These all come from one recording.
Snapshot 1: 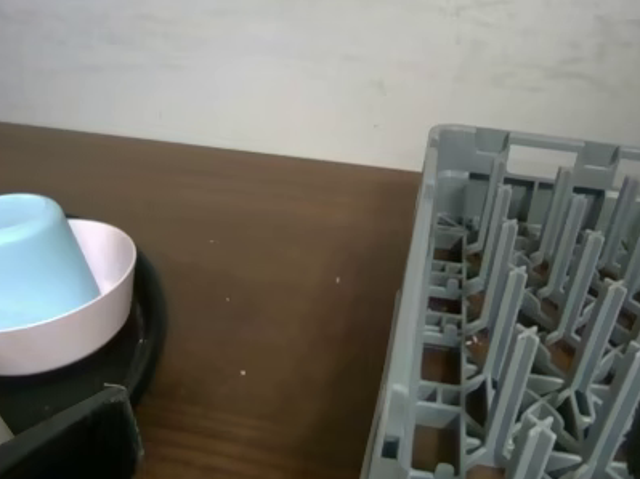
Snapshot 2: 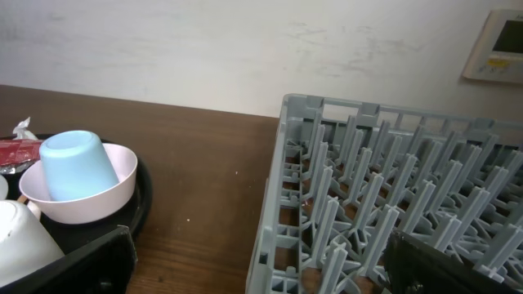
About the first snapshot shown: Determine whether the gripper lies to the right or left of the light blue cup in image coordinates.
right
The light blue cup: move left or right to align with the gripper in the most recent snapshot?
right
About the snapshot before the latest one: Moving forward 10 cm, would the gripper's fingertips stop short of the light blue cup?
Yes
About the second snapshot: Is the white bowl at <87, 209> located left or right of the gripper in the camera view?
left
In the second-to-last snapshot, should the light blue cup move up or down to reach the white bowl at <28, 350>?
down
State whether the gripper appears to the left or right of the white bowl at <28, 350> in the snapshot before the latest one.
right
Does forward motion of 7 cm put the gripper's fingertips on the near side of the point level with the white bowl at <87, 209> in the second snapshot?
Yes
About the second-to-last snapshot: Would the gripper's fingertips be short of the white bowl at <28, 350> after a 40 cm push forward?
No
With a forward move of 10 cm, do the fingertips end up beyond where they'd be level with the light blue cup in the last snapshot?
No
